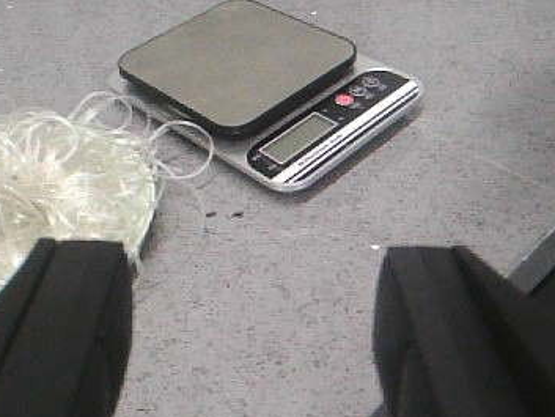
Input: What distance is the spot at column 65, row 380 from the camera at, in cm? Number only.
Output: 8.6
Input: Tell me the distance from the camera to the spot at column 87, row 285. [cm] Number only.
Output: 10.2
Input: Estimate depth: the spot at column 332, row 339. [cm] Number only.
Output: 41.1
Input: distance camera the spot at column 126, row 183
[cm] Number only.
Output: 46.2
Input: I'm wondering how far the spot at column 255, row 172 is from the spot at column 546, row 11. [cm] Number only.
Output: 32.1
